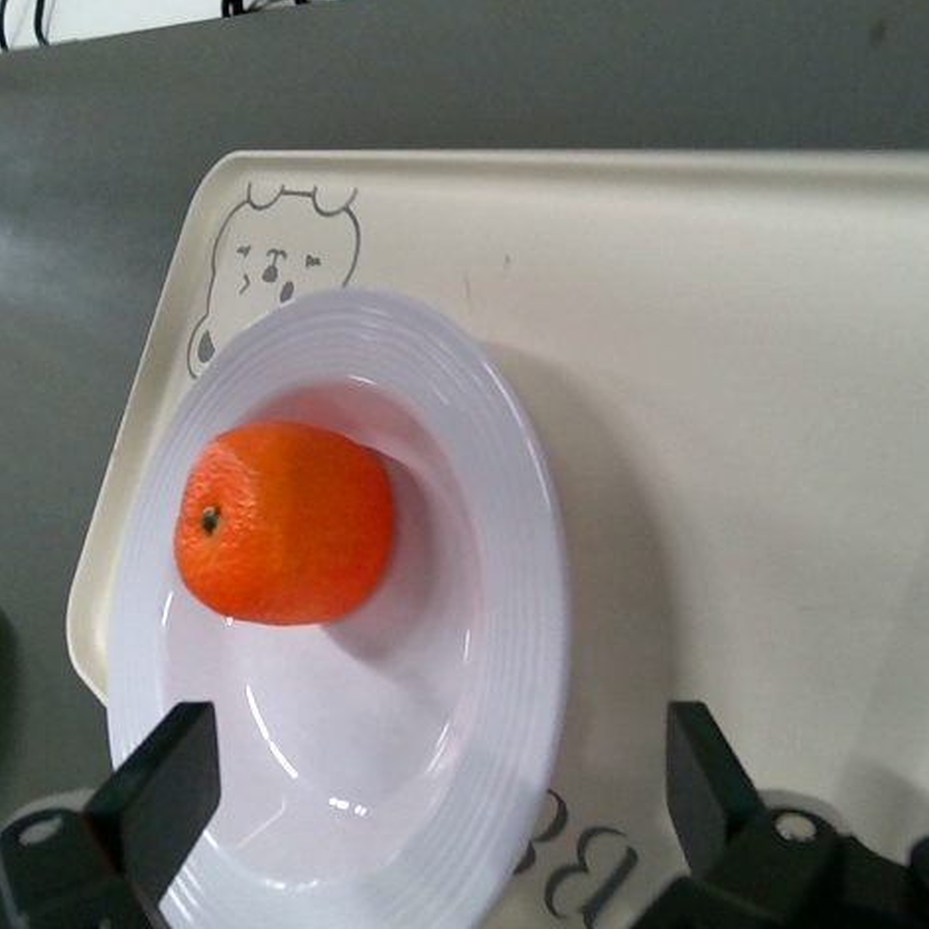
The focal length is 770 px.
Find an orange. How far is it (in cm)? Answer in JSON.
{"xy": [285, 519], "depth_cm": 22.9}
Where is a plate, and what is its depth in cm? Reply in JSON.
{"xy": [389, 732], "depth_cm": 25.7}
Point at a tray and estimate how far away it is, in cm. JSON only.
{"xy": [807, 381], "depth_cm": 19.4}
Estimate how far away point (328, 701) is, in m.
0.277
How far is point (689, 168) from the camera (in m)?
0.222
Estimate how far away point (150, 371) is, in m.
0.385
